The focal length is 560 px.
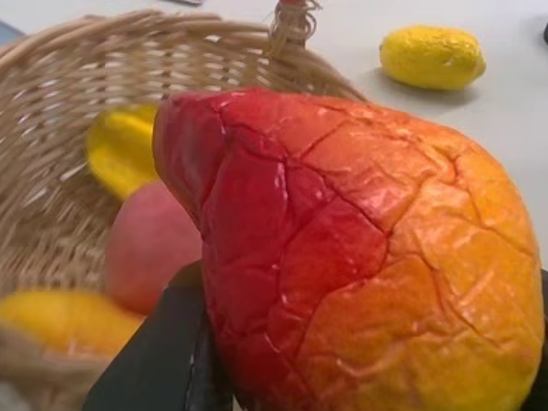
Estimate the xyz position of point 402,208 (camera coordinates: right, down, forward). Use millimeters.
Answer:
(14, 0, 62)

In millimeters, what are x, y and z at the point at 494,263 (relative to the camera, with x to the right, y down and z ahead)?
(25, 6, 62)

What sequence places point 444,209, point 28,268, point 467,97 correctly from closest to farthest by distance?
point 444,209, point 28,268, point 467,97

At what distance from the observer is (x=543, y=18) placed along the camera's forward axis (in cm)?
53.2

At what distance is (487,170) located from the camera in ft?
0.229

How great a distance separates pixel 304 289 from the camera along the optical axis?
0.061m

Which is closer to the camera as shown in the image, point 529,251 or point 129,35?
point 529,251

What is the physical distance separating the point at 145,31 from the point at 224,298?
24.5 centimetres

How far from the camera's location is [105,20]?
0.901 ft

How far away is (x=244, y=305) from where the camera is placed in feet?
0.212

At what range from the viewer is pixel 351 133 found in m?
0.068

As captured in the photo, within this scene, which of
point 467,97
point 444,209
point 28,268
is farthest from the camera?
point 467,97

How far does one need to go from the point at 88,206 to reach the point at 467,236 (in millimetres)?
274

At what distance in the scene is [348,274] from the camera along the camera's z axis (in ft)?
0.197

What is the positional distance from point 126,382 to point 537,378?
0.158ft

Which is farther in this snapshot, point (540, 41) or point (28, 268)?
point (540, 41)

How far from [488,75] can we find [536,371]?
44.2 centimetres

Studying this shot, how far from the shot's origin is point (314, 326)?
0.196 feet

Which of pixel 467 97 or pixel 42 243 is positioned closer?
pixel 42 243

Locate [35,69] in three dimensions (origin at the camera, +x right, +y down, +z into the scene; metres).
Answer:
(-0.113, -0.064, 0.265)

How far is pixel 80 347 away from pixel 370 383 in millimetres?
174

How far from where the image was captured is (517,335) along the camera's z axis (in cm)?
6.0
